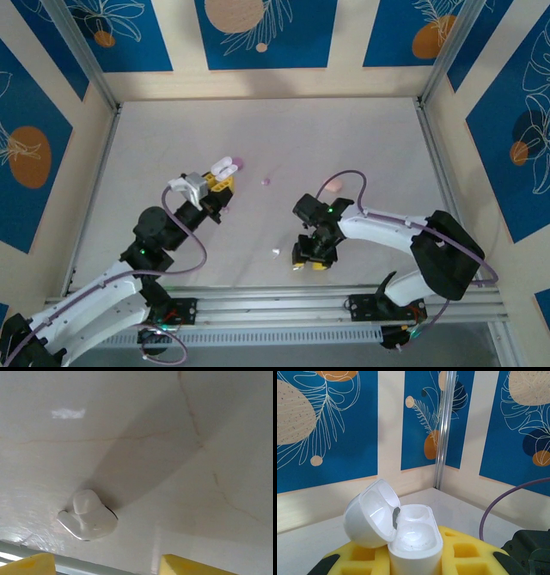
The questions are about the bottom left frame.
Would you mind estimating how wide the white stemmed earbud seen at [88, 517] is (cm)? 2.1
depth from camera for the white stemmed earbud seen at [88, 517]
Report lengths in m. 0.099
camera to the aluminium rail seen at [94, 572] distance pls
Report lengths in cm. 14.8
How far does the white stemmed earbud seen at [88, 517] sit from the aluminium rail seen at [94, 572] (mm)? 65
